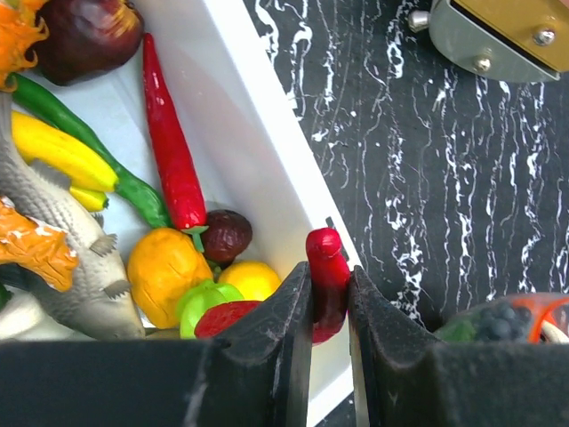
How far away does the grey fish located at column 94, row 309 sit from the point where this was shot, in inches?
~11.1 inches
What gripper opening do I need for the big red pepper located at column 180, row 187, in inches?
~1.1 inches
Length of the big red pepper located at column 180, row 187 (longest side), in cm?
~16.4 centimeters
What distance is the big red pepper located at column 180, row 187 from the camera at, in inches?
~12.4 inches
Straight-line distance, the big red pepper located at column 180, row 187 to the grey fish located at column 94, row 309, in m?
~0.111 meters
